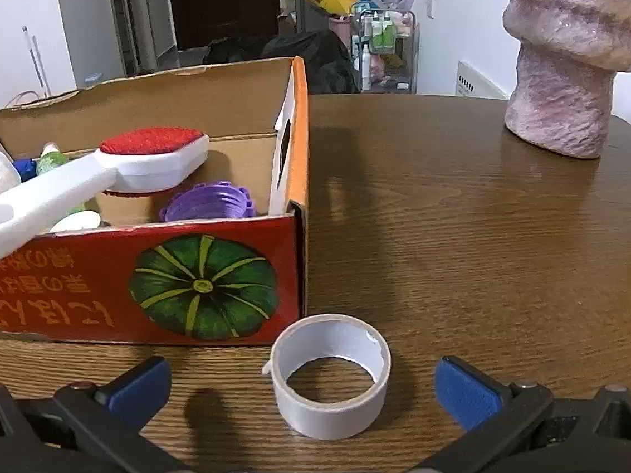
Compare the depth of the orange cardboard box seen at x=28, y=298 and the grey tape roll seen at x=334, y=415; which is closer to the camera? The grey tape roll.
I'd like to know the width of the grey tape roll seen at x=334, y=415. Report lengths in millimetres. 43 mm.
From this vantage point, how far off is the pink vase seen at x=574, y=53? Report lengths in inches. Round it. 10 in.
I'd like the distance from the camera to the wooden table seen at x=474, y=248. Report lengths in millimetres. 225 mm.
